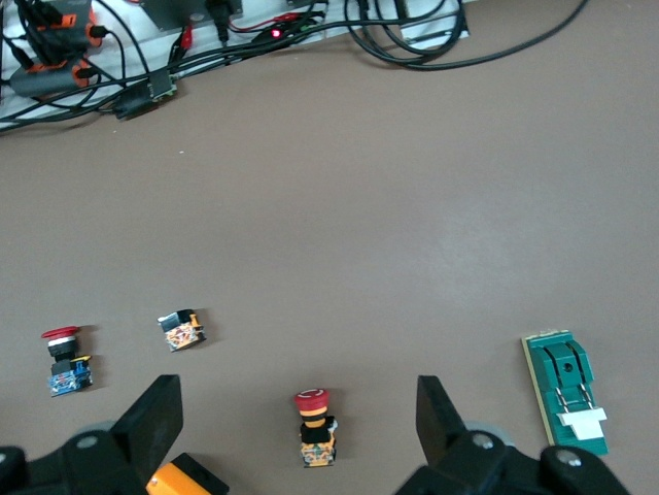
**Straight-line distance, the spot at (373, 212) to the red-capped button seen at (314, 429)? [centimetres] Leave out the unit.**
24.8

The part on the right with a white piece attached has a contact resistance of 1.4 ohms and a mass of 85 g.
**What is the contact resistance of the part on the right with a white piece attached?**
Its contact resistance is 1.4 ohms.

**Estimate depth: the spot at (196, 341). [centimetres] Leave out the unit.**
47.8

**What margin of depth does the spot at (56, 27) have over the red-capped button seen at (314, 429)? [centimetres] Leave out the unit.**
11.3

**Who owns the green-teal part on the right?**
Can't tell from the photo.

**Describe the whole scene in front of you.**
Several small parts are spread out on a brownish-grey surface, including two with round red caps and a green-teal part on the right. Black cables and some electronic devices run along the top left. Two black gripper fingers reach in from the bottom edge.

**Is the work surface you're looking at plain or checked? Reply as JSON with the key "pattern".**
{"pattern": "plain"}

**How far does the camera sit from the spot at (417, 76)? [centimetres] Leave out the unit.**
48.4

